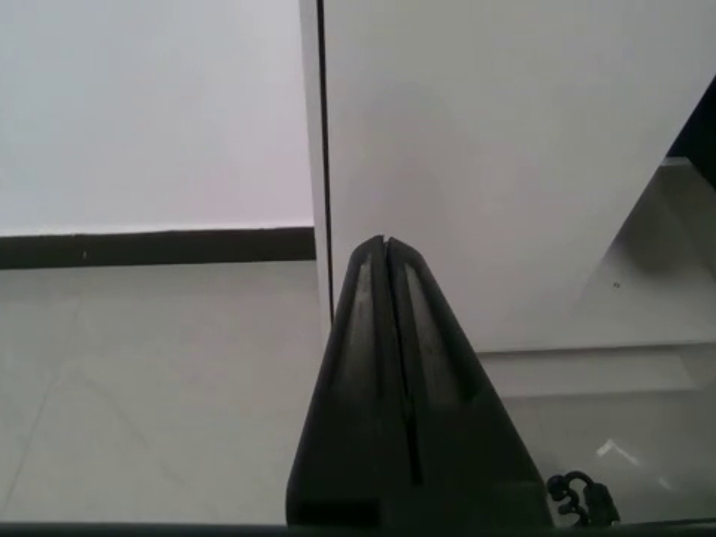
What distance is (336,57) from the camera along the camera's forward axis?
0.24m

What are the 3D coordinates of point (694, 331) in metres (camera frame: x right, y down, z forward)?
(0.332, 0.063, 0.484)

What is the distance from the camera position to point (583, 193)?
12.78 inches

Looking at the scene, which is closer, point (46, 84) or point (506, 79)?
point (506, 79)

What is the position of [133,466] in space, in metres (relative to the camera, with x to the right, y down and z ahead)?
(-0.243, 0.213, 0.512)

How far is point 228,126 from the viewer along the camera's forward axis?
1.750 feet

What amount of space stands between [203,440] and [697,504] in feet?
1.75

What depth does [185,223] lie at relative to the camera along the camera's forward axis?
2.058ft

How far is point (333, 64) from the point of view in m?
0.25

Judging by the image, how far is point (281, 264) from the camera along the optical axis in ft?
2.21

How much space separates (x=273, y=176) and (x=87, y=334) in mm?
310

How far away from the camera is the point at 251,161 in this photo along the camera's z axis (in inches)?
22.40

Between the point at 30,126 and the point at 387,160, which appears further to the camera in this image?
the point at 30,126

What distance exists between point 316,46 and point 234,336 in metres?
0.44

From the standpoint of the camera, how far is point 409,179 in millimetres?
309

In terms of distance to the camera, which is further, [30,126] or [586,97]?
[30,126]

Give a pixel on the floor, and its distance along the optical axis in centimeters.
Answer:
[94,390], 56.0 centimeters

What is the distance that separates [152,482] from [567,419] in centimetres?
46.8
